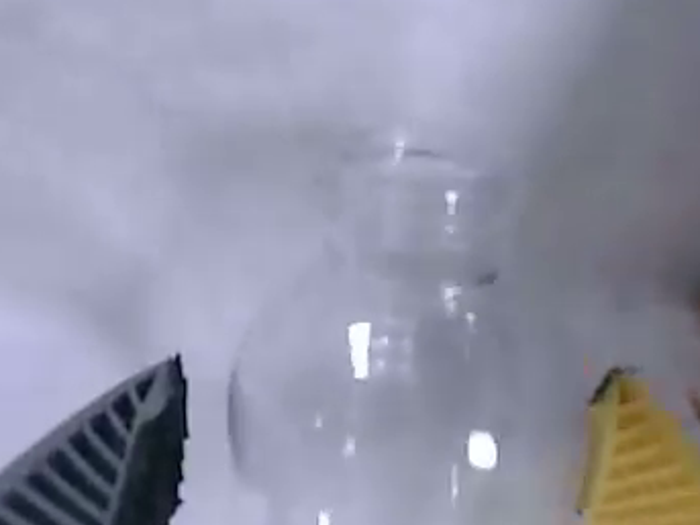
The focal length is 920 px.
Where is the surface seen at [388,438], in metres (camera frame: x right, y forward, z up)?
(0.006, 0.136, -0.026)

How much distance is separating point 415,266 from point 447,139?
0.058ft

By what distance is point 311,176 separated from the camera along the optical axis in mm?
124

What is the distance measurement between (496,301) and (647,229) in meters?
0.023

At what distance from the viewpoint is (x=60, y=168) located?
120 millimetres

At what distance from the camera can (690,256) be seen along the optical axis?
0.135m

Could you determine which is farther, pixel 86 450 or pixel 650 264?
pixel 650 264

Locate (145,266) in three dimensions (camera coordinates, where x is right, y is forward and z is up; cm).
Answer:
(-2.9, 12.8, -0.1)

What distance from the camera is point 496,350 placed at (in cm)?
13.3

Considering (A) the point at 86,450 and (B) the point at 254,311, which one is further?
(B) the point at 254,311

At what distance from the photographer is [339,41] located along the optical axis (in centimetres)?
11.7

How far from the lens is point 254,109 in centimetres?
11.9

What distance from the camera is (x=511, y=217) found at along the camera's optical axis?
0.128 meters

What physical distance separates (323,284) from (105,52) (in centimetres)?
4.3

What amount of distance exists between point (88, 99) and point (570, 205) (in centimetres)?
6.6

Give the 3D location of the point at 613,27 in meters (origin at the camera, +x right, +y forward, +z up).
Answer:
(0.033, 0.120, 0.030)

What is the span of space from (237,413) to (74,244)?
1.36 inches

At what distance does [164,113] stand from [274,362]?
0.039 meters

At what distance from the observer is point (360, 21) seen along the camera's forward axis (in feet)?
0.381

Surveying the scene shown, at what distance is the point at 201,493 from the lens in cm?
14.2
